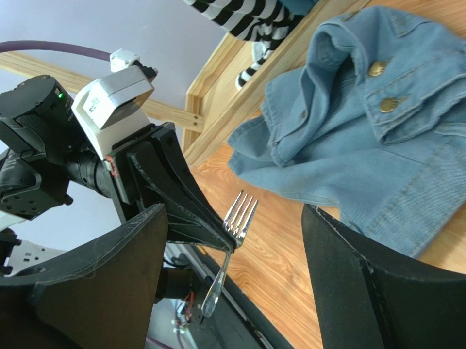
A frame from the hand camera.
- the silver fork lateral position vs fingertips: Right 3 millimetres.
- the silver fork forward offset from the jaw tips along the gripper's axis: 68 millimetres.
